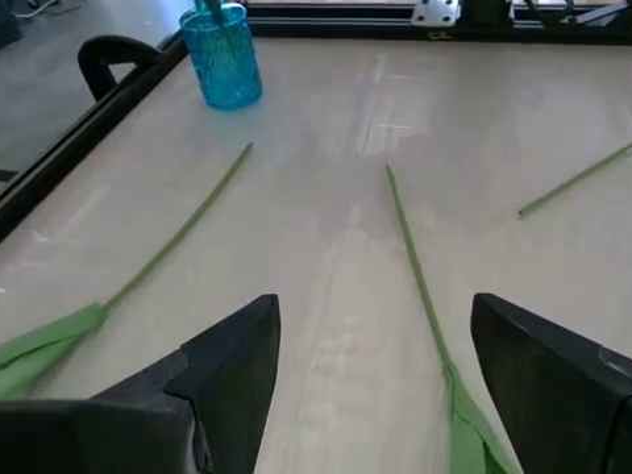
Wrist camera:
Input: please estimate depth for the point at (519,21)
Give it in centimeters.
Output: 47.9 cm
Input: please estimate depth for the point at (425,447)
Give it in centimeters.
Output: 20.7 cm
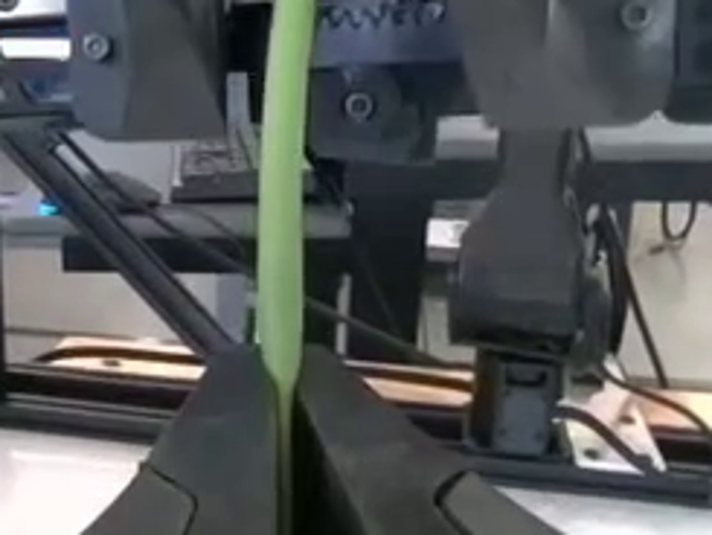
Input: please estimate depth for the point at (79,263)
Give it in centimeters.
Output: 99.1 cm
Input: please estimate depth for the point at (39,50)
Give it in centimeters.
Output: 19.2 cm
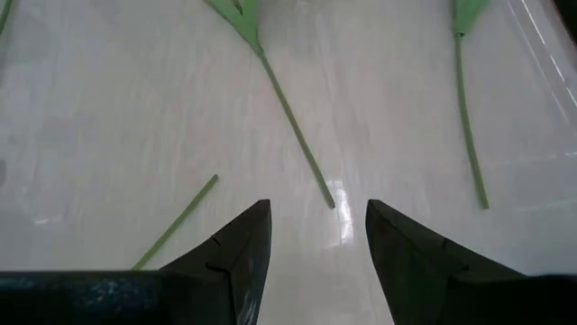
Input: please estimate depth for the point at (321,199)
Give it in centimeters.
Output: 25.6 cm
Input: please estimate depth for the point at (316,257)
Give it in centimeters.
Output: 23.8 cm
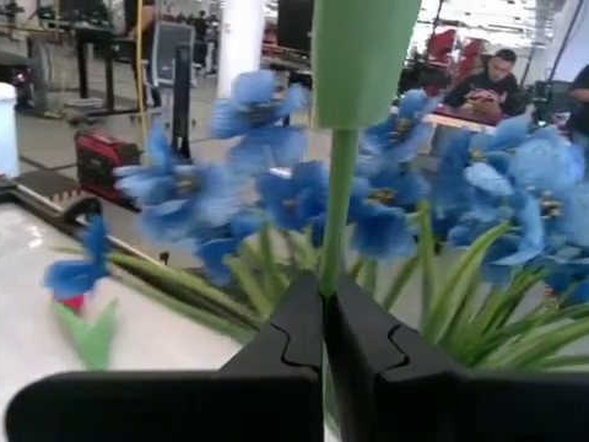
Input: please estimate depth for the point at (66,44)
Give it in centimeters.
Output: 418.7 cm
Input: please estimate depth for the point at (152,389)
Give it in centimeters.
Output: 3.4 cm
